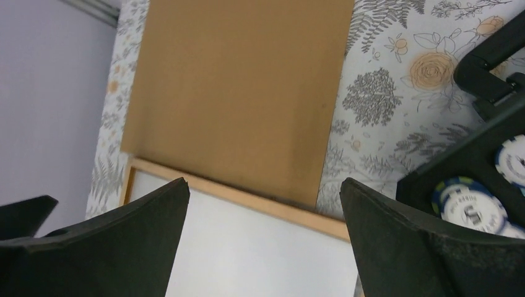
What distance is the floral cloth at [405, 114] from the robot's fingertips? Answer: 19.5 centimetres away.
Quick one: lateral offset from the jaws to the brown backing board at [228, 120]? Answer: About 5.1 centimetres left.
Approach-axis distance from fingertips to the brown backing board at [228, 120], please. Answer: About 19.7 centimetres along the axis.
